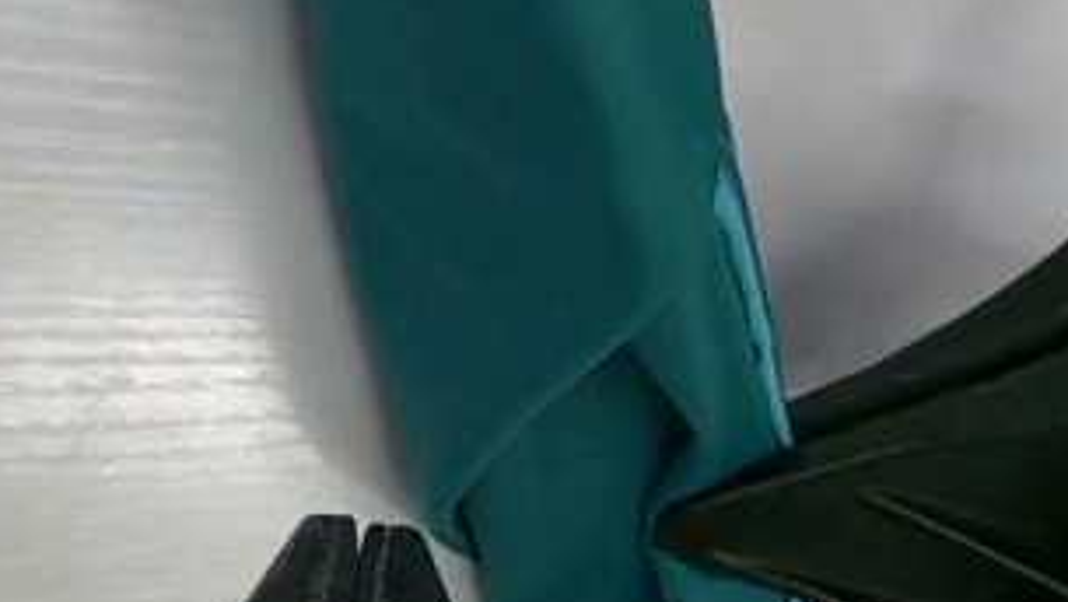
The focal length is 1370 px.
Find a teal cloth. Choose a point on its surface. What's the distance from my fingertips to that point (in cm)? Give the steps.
Where the fingertips would meet: at (362, 543), depth ≈ 14.9 cm
Teal cloth: at (541, 208), depth ≈ 21.0 cm
Ahead = object depth - fingertip depth = 21.0 - 14.9 = 6.1 cm
Right of the fingertips ≈ 2.5 cm
Down from the fingertips ≈ -4.5 cm
Distance = √(ahead² + right² + down²) = √(6.1² + 2.5² + (-4.5)²) = 8.0 cm
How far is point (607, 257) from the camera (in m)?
0.210
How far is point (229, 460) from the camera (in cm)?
24.5
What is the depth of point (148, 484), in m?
0.238
